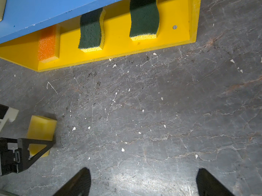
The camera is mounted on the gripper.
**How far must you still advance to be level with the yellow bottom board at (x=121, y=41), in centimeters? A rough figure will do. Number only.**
29

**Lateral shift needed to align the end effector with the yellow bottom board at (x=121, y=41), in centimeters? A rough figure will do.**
6 to the left

